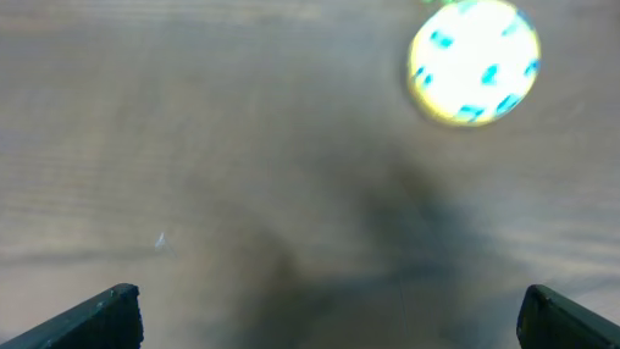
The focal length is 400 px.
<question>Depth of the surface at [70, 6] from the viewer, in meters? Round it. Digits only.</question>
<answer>0.34</answer>
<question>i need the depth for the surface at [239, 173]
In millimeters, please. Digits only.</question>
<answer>237</answer>
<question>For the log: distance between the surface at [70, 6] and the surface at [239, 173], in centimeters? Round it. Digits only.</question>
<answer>24</answer>
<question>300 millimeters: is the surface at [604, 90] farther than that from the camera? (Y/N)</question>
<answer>N</answer>
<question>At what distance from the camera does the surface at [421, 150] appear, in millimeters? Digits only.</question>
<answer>228</answer>
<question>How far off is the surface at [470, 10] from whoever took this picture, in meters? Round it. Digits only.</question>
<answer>0.19</answer>
